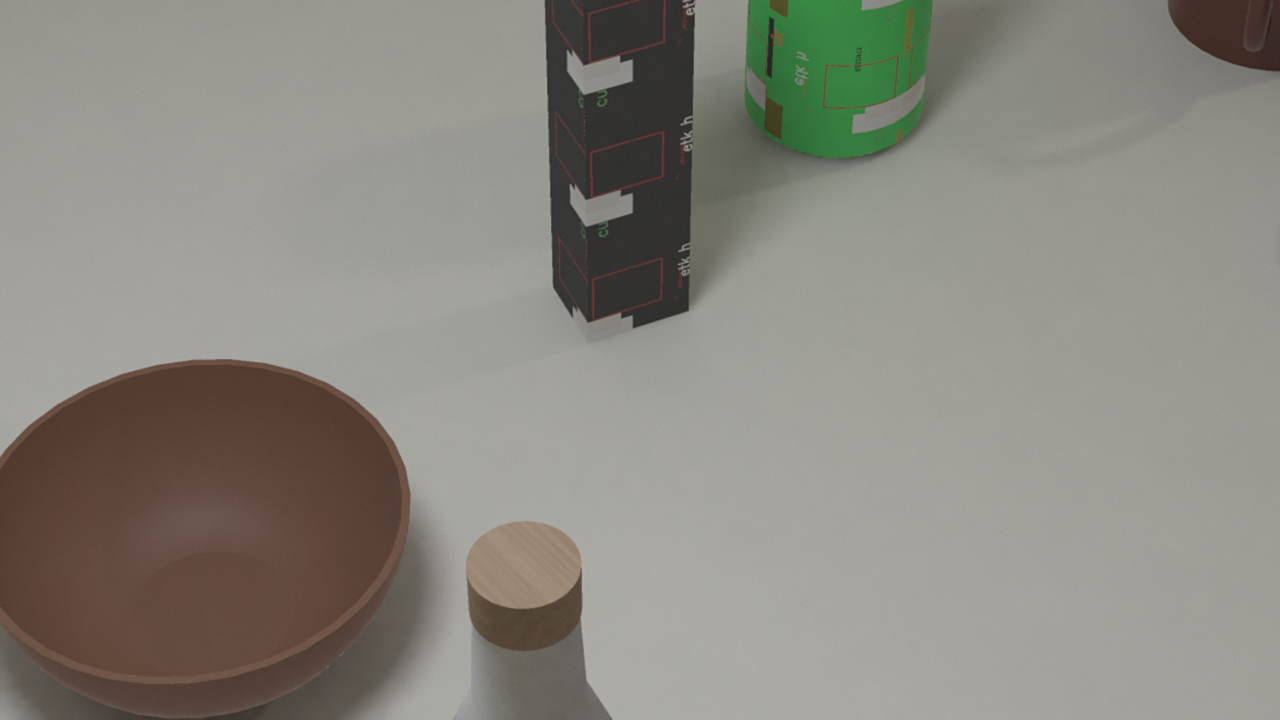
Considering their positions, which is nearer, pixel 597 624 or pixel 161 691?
pixel 161 691

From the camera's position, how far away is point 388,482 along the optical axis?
3.097ft

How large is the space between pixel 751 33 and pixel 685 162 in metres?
0.131

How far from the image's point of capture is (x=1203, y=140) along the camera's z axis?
3.797ft

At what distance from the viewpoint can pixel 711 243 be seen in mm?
1108

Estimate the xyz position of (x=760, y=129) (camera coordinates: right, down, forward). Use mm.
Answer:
(53, -102, 1152)

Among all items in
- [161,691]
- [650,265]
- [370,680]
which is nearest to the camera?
[161,691]

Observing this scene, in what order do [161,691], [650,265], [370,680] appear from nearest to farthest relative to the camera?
1. [161,691]
2. [370,680]
3. [650,265]

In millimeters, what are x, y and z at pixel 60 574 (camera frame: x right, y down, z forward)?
(-212, 78, 952)

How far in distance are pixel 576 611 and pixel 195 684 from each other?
232 millimetres

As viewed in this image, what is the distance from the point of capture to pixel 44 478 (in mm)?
954

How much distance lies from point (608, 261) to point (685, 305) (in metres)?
0.051

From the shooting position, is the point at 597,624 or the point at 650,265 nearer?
the point at 597,624

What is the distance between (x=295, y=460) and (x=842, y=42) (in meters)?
0.299

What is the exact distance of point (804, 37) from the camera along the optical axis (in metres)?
1.099

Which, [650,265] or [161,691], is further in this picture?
[650,265]

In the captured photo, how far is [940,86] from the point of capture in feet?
3.886

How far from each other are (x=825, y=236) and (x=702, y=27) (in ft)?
0.508

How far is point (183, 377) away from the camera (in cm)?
97.1

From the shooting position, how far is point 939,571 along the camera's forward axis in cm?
97.6

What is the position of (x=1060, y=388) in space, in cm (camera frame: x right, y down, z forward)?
(16.9, 1.1, 104.6)

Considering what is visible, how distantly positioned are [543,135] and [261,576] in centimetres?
28.0

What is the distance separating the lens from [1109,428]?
1030 millimetres
